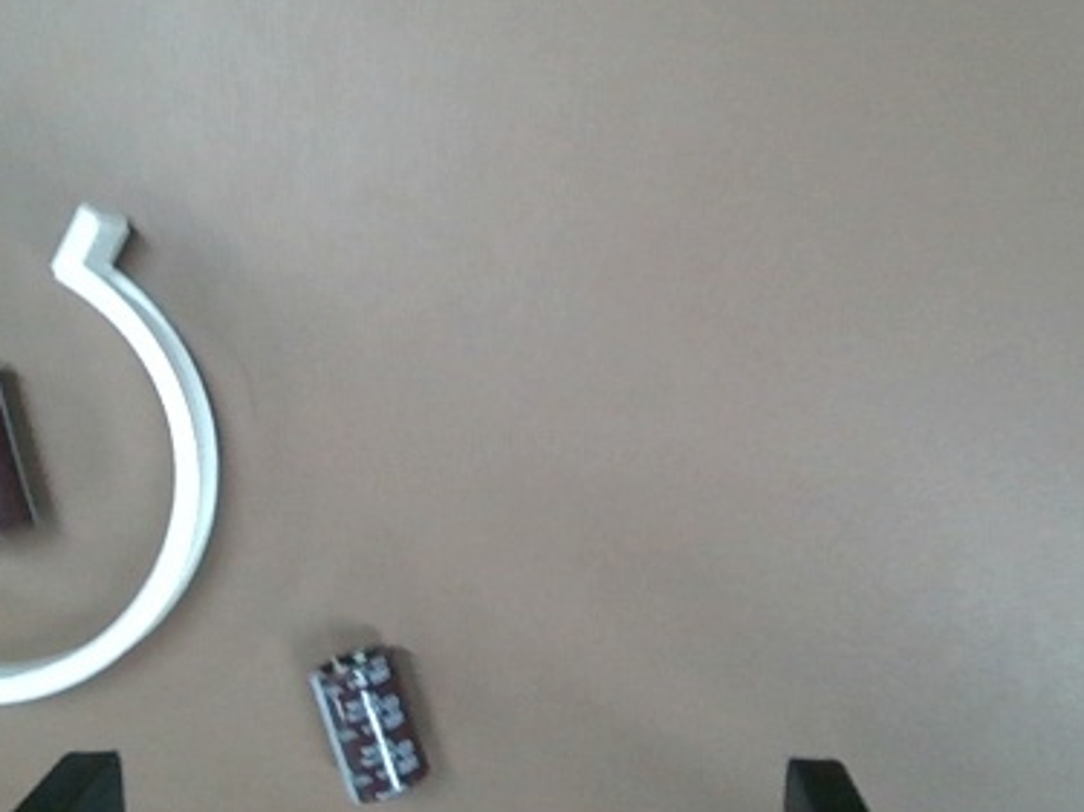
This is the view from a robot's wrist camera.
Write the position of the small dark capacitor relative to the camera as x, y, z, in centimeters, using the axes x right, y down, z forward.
(-5.1, 11.1, 37.8)
